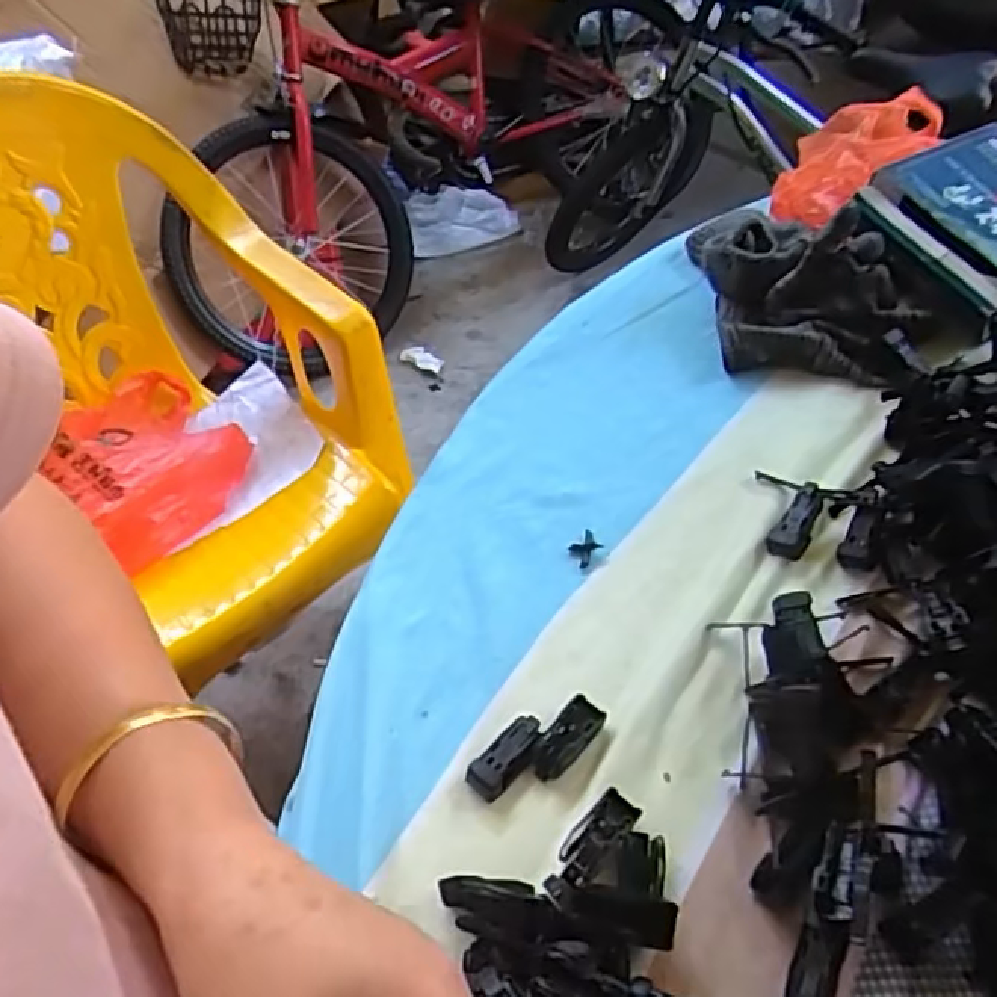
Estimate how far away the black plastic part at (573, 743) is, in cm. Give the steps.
Edges: (595, 705), (536, 777)
Real span ≈ 5.0 cm
Span in the image = √((595 - 536)² + (777 - 705)²) = 93 px
Focal length ≈ 860 px
Distance = focal length · real span / span in the image = 860 · 5.0 / 93 = 46.2 cm
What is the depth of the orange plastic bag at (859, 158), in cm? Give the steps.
Edges: (769, 212), (930, 98)
Real span ≈ 15.9 cm
Span in the image = √((930 - 769)² + (212 - 98)²) = 197 px
Distance = focal length · real span / span in the image = 860 · 15.9 / 197 = 69.4 cm
